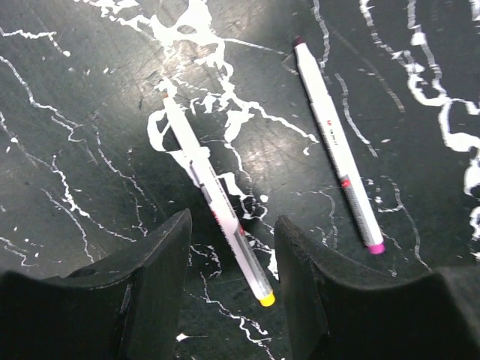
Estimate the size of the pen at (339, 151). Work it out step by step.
True size ~ 13.2 cm
Endpoints: (296, 38), (379, 253)
Size in the image = sqrt((379 - 296)**2 + (253 - 38)**2) = 230 px
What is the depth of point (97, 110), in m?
0.141
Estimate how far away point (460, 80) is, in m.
0.171
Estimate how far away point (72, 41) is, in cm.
13.2
